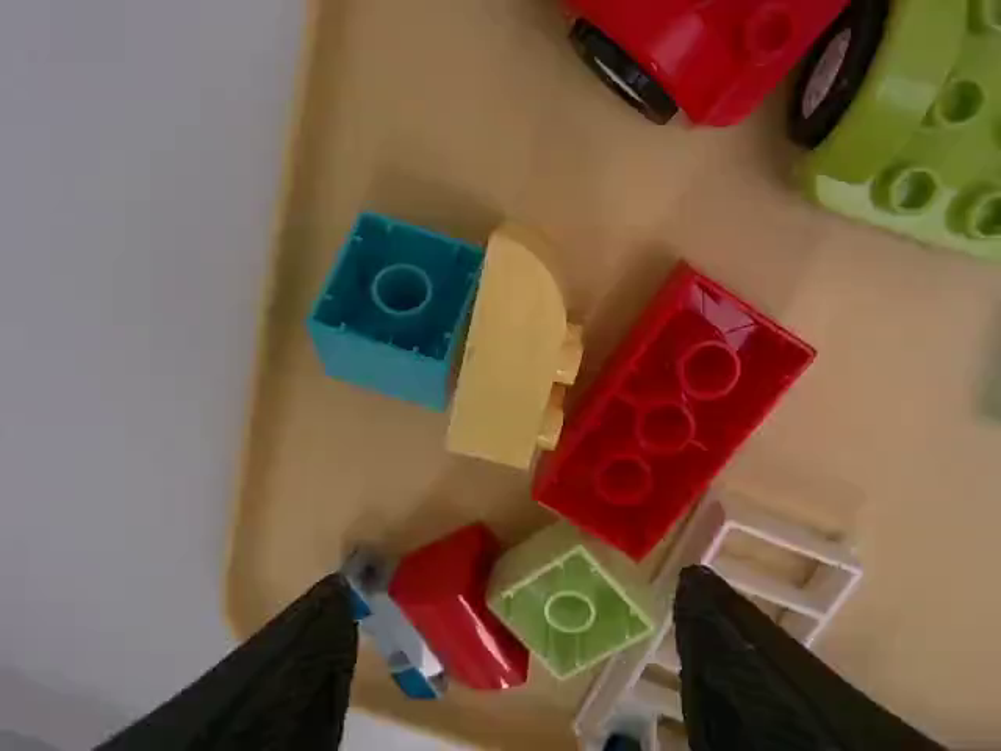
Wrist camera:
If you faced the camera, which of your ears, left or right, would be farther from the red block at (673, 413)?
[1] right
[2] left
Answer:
1
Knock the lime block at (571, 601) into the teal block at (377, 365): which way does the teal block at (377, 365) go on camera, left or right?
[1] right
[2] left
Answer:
2
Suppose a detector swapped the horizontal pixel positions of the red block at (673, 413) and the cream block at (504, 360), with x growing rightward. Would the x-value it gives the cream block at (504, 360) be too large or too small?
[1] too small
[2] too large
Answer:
2
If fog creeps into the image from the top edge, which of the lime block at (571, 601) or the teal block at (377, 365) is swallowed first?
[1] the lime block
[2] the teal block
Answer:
2
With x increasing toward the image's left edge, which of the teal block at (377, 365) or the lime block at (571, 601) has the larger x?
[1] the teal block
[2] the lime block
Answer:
1
